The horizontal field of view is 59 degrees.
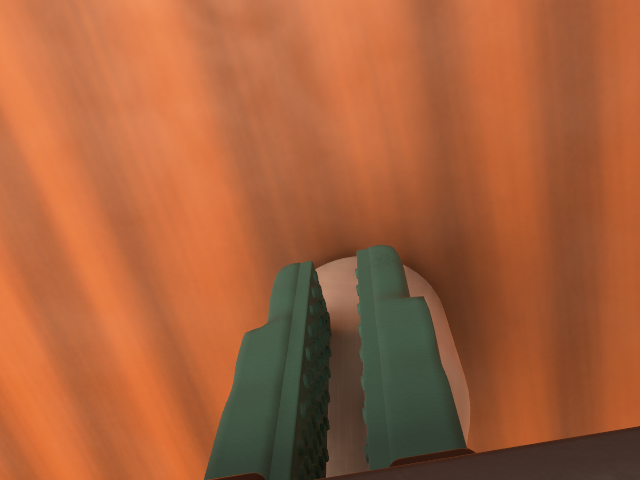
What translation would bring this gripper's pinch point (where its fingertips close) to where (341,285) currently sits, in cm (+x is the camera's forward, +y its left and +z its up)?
(2.5, -0.1, -0.2)

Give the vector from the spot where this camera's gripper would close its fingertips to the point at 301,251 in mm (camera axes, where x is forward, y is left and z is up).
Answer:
(46, 13, 9)

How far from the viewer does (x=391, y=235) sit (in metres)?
0.194

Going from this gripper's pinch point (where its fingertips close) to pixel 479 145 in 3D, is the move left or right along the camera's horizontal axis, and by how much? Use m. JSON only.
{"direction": "right", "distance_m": 0.045}

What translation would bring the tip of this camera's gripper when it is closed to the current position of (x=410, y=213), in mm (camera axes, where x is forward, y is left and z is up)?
(39, -24, 21)

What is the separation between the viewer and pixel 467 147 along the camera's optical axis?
0.181 meters

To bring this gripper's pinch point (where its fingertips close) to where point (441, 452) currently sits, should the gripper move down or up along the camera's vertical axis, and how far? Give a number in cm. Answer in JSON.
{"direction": "down", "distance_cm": 1.7}

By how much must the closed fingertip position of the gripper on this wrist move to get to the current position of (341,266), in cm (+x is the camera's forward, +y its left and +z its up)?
(3.6, -0.1, 0.4)

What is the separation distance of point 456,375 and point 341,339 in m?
0.034

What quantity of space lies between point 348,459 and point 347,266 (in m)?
0.073

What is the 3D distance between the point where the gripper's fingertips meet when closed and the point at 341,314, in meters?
0.013

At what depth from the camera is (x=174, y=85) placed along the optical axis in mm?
176

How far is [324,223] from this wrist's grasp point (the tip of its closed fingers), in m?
0.045

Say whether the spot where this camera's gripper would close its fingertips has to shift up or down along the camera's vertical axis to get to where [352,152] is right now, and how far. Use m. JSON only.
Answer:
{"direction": "up", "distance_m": 0.041}

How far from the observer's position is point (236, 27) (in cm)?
16.8

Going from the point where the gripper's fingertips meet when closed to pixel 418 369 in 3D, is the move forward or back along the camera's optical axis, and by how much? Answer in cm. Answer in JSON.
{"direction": "back", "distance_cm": 5.5}

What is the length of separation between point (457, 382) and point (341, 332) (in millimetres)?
34

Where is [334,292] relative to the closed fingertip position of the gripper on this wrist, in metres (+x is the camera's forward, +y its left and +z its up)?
(0.022, 0.002, -0.004)

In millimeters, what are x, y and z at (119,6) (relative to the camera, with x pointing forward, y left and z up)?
(167, 59, 69)

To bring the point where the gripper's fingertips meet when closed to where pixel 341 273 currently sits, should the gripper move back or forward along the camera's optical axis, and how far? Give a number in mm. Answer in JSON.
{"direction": "forward", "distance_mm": 32}
